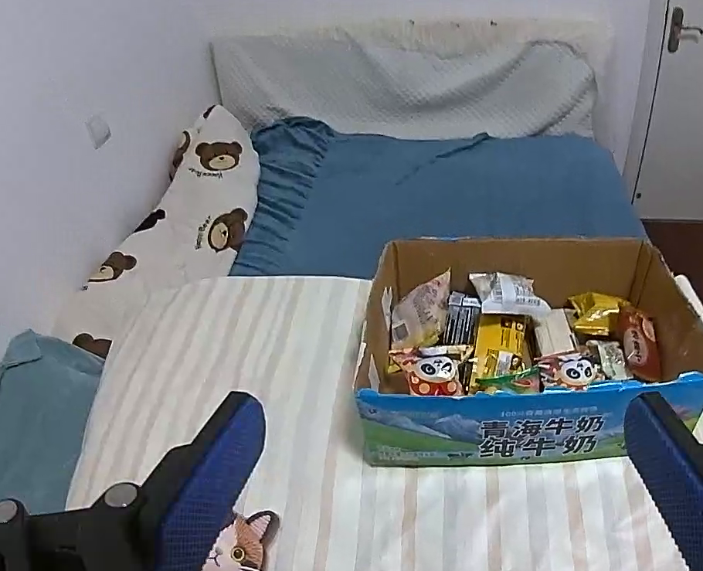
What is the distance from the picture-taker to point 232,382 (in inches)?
21.77

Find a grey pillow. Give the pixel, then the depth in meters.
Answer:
(408, 83), 1.543 meters

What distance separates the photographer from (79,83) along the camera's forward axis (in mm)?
1001

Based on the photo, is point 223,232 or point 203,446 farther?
point 223,232

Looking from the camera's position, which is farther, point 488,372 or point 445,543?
point 488,372

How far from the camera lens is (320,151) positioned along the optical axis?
1.583 m

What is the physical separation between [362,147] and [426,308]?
3.870ft

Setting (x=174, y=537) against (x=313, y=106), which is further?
(x=313, y=106)

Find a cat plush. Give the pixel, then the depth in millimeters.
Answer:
(226,569), 388 millimeters

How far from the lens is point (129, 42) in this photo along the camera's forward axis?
1154 millimetres

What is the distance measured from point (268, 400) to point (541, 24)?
149.4 centimetres

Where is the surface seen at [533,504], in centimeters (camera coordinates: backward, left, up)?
(-38.9, -16.1, -20.8)

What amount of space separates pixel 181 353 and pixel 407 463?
0.338 m

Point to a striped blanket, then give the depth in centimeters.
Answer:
(439,532), 38.7 centimeters

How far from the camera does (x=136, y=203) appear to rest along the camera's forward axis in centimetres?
128.7

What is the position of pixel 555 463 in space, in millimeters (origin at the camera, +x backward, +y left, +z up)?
(-410, -191, -178)

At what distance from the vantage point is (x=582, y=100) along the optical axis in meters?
1.444

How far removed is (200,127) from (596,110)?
56.33 inches

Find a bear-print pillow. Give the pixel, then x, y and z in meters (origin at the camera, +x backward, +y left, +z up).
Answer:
[183, 214], at (-1.301, 0.488, 0.195)

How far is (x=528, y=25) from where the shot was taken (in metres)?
1.362

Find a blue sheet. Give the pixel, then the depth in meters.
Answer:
[461,192], 1.351 meters

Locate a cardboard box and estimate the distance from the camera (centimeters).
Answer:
(534, 434), 38.3 centimeters

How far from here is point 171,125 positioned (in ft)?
4.681
